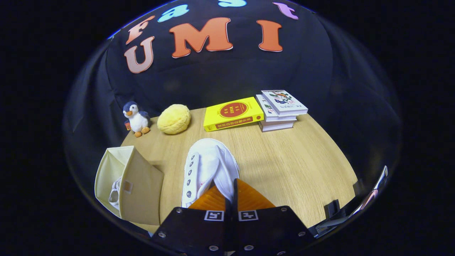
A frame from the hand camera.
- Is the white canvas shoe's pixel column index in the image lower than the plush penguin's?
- No.
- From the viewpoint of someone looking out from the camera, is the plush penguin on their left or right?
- Left.
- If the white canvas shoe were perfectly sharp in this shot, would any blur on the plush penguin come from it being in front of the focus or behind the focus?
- Behind the focus.
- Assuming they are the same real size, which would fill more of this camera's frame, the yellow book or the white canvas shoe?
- The white canvas shoe.
